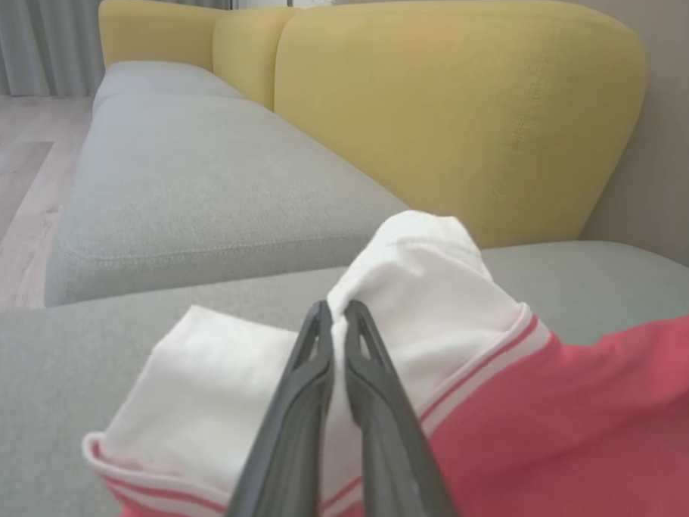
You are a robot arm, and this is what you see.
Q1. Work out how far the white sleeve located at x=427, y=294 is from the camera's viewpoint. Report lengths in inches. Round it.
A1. 5 in.

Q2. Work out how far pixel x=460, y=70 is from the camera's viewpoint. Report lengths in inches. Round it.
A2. 24 in.

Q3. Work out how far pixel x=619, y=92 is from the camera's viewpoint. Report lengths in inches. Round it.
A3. 23 in.

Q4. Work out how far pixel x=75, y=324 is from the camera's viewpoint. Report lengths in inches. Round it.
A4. 10 in.

